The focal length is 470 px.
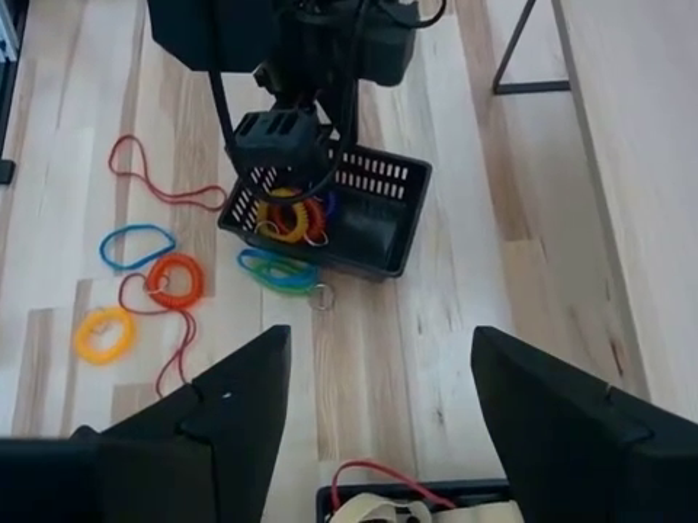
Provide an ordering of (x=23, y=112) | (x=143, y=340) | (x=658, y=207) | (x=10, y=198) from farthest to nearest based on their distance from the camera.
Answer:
(x=23, y=112)
(x=10, y=198)
(x=143, y=340)
(x=658, y=207)

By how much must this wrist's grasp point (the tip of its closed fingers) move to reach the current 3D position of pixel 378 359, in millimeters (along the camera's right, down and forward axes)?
(17, 65, 296)

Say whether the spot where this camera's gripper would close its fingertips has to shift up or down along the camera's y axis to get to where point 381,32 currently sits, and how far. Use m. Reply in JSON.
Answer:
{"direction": "up", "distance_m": 0.159}

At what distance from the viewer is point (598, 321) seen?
1.343 feet

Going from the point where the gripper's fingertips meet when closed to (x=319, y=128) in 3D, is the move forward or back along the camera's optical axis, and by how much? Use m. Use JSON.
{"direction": "forward", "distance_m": 0.206}

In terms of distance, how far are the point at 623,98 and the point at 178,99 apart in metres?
0.412

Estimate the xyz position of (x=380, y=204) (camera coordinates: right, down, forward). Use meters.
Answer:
(0.029, -0.055, 0.450)

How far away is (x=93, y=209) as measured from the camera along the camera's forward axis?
1.505 ft

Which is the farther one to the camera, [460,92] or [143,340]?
[460,92]

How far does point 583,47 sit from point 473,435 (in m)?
0.300

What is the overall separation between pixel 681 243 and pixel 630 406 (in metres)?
0.261

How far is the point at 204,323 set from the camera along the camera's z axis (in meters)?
0.420

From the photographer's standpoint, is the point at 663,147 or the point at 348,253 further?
the point at 348,253

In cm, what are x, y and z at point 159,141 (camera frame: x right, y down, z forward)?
(-19.6, -12.4, 48.1)

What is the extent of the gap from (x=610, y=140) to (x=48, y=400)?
48.2 centimetres

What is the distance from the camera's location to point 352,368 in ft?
1.324

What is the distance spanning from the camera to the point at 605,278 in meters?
0.421

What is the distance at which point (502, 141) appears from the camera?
46.9 centimetres

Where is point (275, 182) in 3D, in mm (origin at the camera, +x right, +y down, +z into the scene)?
(-69, -74, 441)

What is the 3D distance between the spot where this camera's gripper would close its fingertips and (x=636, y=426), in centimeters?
5.6

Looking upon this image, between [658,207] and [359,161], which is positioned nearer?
[658,207]

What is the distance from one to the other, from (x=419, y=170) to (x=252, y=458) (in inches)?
14.09

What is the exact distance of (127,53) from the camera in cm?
51.9

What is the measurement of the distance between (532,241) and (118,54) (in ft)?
1.587

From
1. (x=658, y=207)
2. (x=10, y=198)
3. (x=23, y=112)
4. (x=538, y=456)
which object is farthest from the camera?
(x=23, y=112)

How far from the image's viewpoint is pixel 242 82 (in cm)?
50.1

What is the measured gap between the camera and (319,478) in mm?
377
